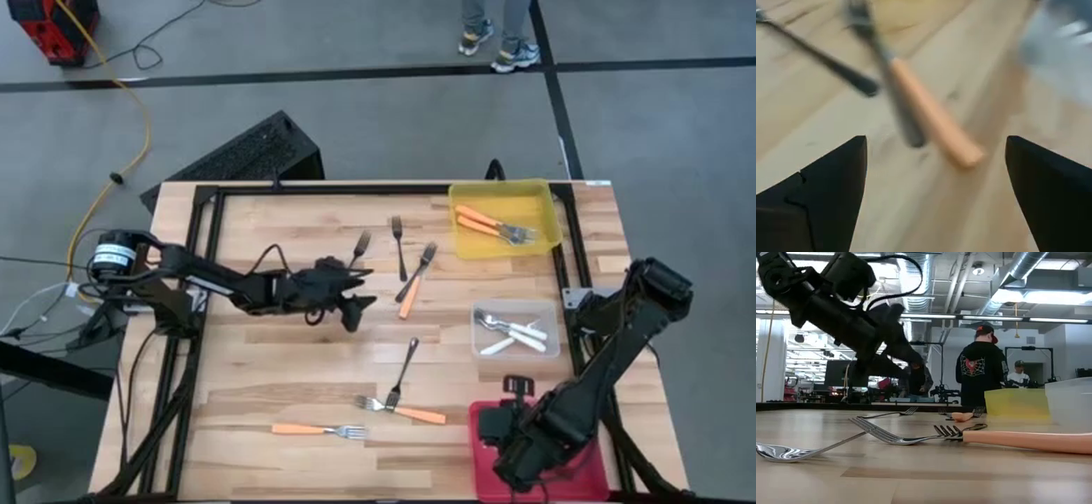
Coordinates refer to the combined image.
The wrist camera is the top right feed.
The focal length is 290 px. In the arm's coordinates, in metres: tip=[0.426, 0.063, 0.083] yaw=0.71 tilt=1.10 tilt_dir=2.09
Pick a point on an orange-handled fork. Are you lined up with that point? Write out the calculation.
Orange-handled fork: at (926, 114)
Spot straight below the gripper: (878, 221)
Gap right in the image ≈ 0.030 m
Gap up in the image ≈ 0.082 m
Image right, in the arm's axes = (cos(yaw), sin(yaw)) = (cos(0.71), sin(0.71)) = (0.758, 0.652)
Image up, in the arm's axes = (-sin(yaw), cos(yaw)) = (-0.652, 0.758)
Move = gap right × image right + gap up × image up = 0.030 × (0.758, 0.652) + 0.082 × (-0.652, 0.758) = (-0.031, 0.082) m
New position = tip + move = (0.426, 0.063) + (-0.031, 0.082) = (0.395, 0.145) m
Length of the move = √((-0.031)² + 0.082²) = 0.088 m
Lined up (within 0.02 m)? 0.088 ≥ 0.02, so no
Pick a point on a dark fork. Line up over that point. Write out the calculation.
Dark fork: at (796, 40)
Spot straight below the gripper: (878, 221)
Gap right in the image ≈ -0.080 m
Gap up in the image ≈ 0.134 m
Image right, in the arm's axes = (cos(yaw), sin(yaw)) = (cos(0.71), sin(0.71)) = (0.758, 0.652)
Image up, in the arm's axes = (-sin(yaw), cos(yaw)) = (-0.652, 0.758)
Move = gap right × image right + gap up × image up = -0.080 × (0.758, 0.652) + 0.134 × (-0.652, 0.758) = (-0.148, 0.049) m
New position = tip + move = (0.426, 0.063) + (-0.148, 0.049) = (0.278, 0.112) m
Length of the move = √((-0.148)² + 0.049²) = 0.156 m
Already lined up (within 0.02 m)? 0.156 ≥ 0.02, so no
